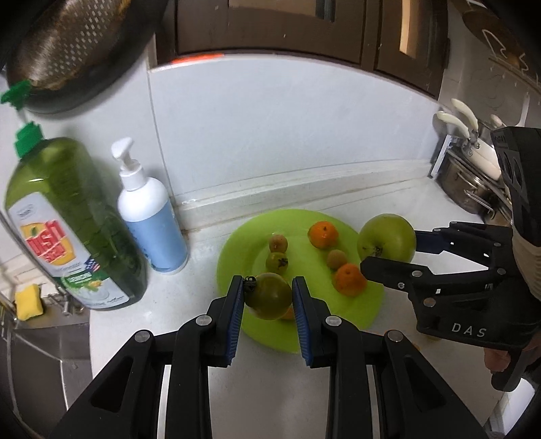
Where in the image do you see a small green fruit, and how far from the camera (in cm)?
[269, 297], 10.4 cm

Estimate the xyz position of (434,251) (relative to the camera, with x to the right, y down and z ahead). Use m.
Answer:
(0.140, 0.018, 0.133)

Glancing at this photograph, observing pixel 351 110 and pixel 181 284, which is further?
pixel 351 110

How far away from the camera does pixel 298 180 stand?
35.4cm

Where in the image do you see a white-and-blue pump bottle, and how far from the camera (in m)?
(149, 215), 0.186 m

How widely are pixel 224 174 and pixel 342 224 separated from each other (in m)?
0.20

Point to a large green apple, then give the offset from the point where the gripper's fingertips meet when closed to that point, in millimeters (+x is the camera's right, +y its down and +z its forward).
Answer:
(387, 240), offset (86, -27, 1)

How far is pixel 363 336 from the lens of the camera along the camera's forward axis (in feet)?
0.22

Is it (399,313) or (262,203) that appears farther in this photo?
(262,203)

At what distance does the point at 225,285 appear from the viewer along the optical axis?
240 mm

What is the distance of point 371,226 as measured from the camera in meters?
0.14

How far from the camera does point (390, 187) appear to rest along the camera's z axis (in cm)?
44.6

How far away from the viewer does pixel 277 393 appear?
168 millimetres

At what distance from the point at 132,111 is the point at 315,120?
0.857ft

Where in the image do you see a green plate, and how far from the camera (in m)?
(322, 307), 0.087 m

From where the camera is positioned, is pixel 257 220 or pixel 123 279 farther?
pixel 257 220

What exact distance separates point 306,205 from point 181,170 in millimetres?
226

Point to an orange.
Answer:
[324, 233]

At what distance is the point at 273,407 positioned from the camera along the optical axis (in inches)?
6.15

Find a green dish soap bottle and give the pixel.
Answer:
(70,230)

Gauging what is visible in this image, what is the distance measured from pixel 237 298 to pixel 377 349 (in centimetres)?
6.6

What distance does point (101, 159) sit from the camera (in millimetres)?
195

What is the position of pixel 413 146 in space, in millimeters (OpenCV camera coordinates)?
(385, -222, 418)
